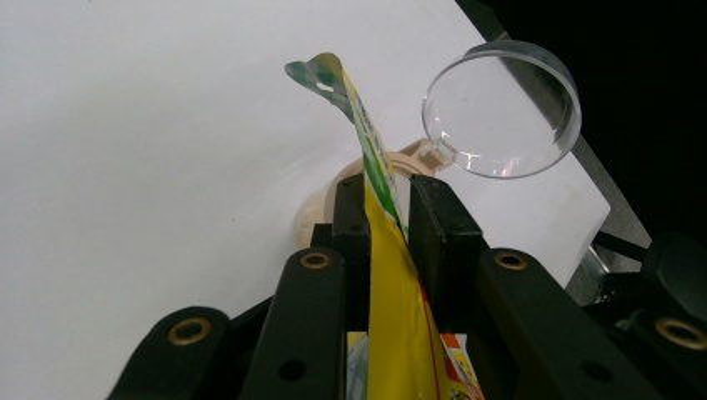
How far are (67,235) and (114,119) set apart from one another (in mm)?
84

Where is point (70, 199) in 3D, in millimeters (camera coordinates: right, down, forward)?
(-182, -1, 231)

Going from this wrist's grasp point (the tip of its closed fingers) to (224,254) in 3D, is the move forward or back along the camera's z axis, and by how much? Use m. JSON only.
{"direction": "forward", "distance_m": 0.150}

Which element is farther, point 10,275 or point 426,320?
point 10,275

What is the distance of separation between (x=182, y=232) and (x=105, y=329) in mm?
74

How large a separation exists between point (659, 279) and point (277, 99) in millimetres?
409

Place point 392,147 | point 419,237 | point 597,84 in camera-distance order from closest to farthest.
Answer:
point 419,237 → point 392,147 → point 597,84

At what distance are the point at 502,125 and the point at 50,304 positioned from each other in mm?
288

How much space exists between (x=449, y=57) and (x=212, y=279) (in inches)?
12.61

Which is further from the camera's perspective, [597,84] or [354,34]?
[597,84]

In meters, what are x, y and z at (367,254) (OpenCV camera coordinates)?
(0.003, 0.012, 0.083)

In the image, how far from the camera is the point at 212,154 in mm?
272

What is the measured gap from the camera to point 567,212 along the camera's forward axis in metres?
0.41

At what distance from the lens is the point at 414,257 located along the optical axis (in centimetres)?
9.5

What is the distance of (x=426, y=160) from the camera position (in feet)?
0.76

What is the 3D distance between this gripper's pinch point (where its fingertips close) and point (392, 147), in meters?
0.23

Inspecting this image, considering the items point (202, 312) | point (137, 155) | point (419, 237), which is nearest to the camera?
point (202, 312)

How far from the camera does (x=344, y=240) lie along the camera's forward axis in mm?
84

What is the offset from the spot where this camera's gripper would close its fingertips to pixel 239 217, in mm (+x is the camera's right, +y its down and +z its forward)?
(-95, 11, 159)

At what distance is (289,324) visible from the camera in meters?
0.06

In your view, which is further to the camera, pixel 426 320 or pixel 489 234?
pixel 489 234

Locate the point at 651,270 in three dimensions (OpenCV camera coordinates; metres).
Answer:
(0.307, 0.073, 0.371)

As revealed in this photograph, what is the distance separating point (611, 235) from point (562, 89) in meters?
1.38

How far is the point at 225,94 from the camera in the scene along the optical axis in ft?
0.94

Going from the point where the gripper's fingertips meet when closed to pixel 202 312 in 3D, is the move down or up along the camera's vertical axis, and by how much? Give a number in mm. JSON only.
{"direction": "down", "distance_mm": 18}

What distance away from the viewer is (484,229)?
14.20 inches

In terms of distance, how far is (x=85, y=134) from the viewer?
241mm
